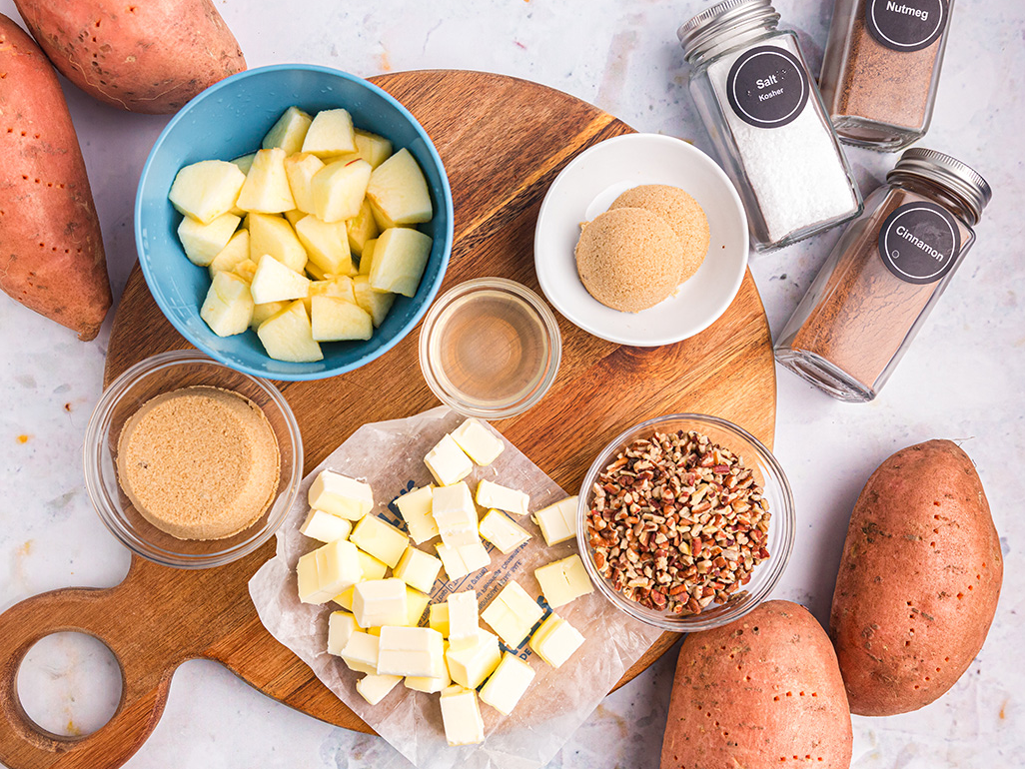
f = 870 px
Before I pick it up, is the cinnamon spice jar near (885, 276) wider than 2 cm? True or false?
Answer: true
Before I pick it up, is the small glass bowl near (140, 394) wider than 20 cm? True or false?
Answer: false
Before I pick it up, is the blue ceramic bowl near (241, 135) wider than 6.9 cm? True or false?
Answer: true
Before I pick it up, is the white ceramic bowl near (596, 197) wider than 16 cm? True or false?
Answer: false
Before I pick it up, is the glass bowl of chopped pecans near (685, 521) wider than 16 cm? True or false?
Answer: false
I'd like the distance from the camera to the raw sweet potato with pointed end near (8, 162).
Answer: about 32.4 cm
